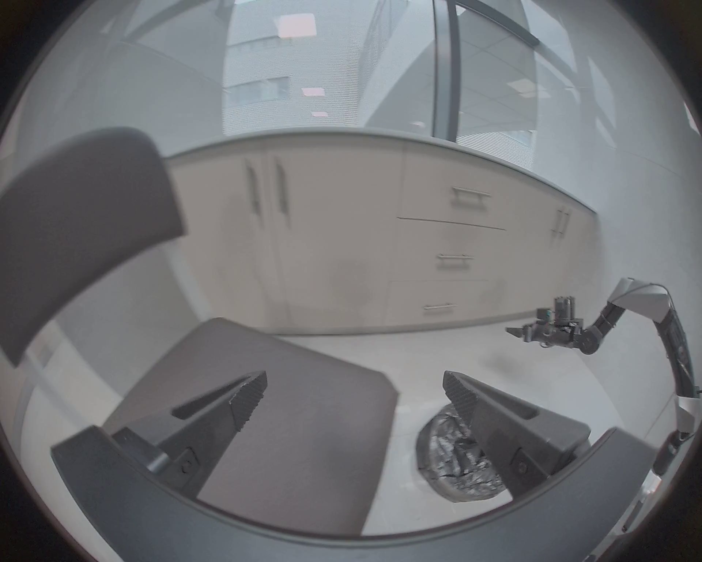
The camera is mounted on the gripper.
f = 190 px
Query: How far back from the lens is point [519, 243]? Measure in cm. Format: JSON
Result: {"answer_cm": 60.5}
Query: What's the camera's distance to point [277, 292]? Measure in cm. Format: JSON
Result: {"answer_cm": 64.6}
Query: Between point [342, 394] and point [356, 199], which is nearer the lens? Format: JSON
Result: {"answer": "point [342, 394]"}
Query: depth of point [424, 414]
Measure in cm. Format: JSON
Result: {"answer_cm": 55.4}
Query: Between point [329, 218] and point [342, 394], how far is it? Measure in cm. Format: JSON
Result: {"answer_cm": 45.0}
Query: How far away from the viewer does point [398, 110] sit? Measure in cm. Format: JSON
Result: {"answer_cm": 75.2}
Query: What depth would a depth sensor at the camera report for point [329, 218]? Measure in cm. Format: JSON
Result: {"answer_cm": 52.5}
